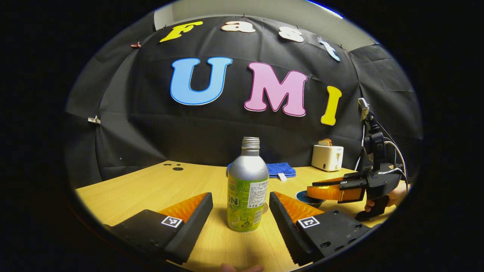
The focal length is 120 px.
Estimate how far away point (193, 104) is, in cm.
49.7
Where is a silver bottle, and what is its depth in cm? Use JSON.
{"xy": [247, 189], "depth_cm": 14.6}
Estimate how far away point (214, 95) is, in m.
0.50
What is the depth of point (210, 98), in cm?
50.0
